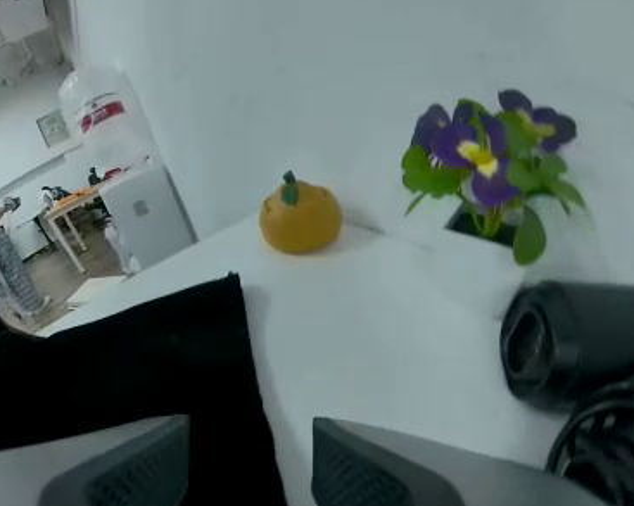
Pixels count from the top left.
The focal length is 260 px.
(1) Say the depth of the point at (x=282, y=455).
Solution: About 12.6 centimetres
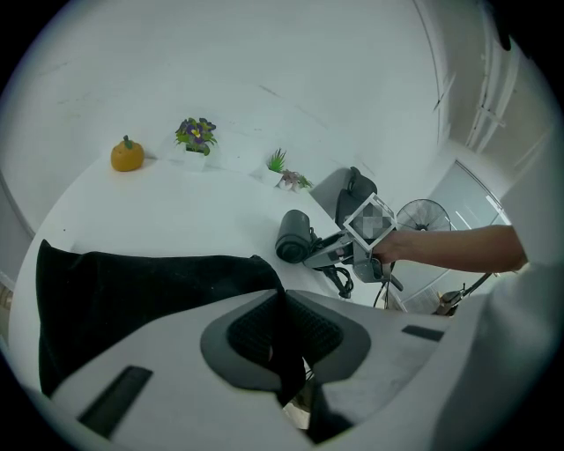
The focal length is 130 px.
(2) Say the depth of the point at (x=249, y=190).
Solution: About 43.4 centimetres
